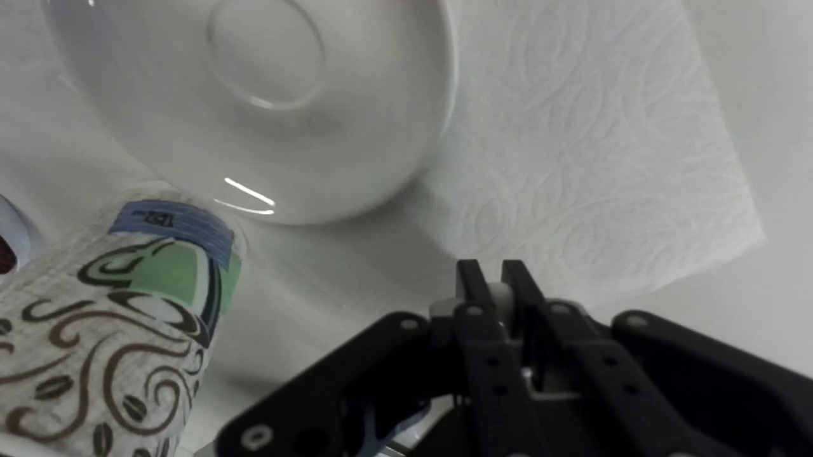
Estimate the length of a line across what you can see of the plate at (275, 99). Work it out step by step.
Real size ~ 12.3 cm
Edge pixels: (96, 112), (450, 112)
Apparent size = 450 - 96 = 354 px
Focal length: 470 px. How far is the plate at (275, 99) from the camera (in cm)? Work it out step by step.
Distance from the camera = focal length * real size / apparent size = 470 * 12.3 / 354 = 16.3 cm
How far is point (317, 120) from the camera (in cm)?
16.4
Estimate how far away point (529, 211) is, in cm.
18.4
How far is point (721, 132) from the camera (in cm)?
15.4
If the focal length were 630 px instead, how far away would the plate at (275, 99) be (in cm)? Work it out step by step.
Distance from the camera = focal length * real size / apparent size = 630 * 12.3 / 354 = 21.9 cm
